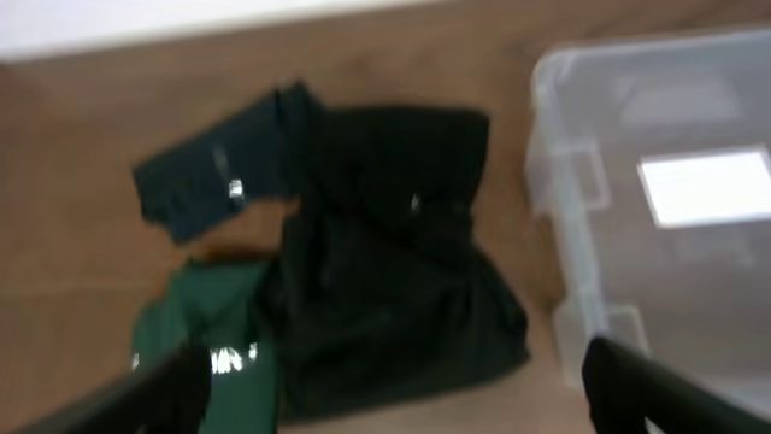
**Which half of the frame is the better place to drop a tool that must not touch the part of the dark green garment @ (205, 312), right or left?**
Right

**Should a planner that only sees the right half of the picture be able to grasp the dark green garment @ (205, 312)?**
No

